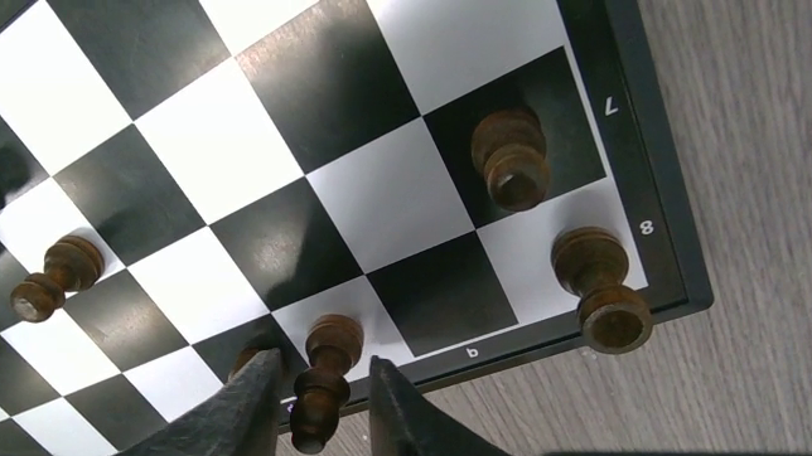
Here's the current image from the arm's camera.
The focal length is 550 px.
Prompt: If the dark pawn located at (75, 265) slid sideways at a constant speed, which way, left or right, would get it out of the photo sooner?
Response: left

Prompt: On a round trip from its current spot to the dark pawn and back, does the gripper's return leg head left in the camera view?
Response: no

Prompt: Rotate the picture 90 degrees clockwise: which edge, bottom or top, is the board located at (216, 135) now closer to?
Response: top

